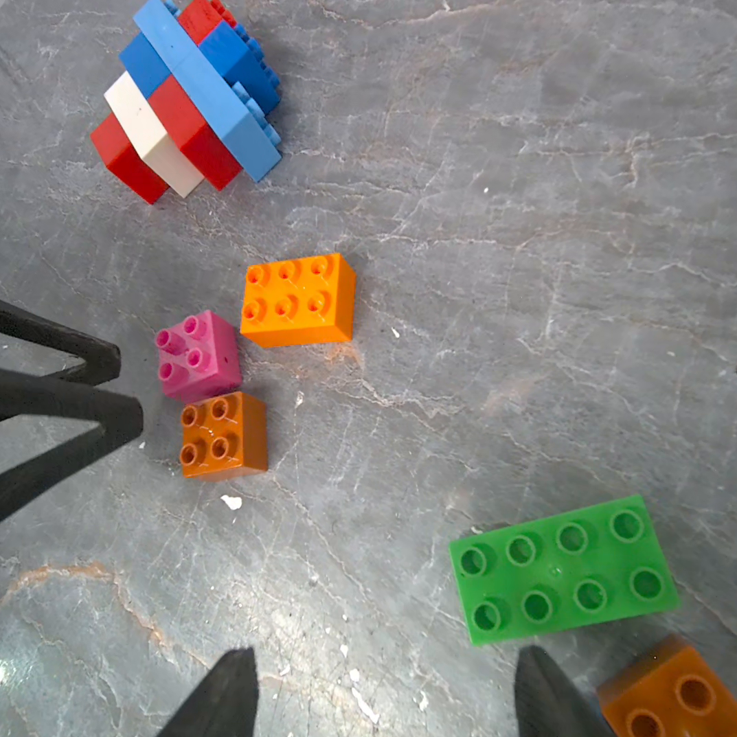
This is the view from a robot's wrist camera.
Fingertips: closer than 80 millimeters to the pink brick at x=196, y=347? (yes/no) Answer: No.
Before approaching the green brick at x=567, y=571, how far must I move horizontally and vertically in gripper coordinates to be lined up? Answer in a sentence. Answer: It's 57 millimeters to the right and 20 millimeters down.
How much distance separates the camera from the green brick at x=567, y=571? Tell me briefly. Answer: 146 millimeters, roughly.
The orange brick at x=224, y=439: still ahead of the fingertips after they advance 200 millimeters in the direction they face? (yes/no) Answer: No.
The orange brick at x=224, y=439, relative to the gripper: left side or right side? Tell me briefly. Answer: Left, no doubt.
